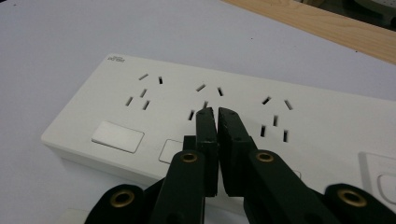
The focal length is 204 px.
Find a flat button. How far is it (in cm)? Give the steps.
Location: (118, 137)
Edges: (113, 148), (120, 126)
Span in pixels = √((120 - 113)² + (148 - 126)²) = 23 px
Physical span ≈ 1.4 cm
Distance = focal length × physical span / span in pixels = 204 × 1.4 / 23 = 12.4 cm
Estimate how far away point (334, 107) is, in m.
0.125
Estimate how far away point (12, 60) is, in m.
0.211
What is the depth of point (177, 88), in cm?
14.1
